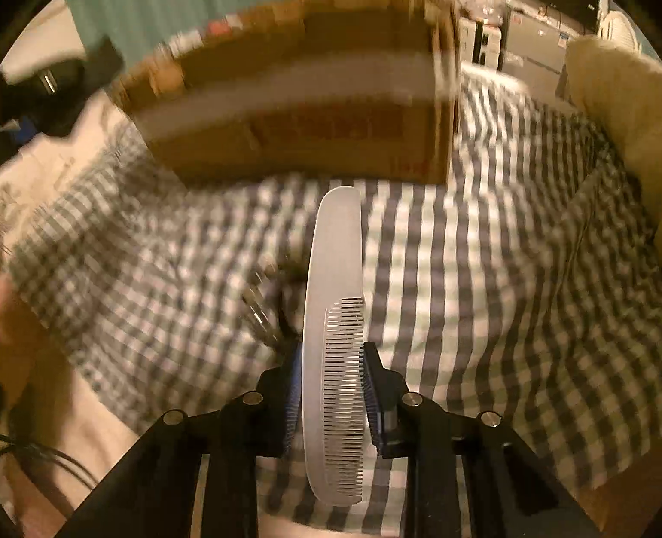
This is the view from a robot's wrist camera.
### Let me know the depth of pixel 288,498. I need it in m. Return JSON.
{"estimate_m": 0.115}

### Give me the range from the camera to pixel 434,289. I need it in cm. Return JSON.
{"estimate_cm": 17.3}

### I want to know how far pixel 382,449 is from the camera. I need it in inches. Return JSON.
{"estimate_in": 2.6}

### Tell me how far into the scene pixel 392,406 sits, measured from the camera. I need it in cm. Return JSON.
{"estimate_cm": 7.8}

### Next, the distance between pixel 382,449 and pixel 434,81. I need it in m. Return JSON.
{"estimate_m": 0.177}

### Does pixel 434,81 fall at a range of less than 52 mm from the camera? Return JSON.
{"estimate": false}

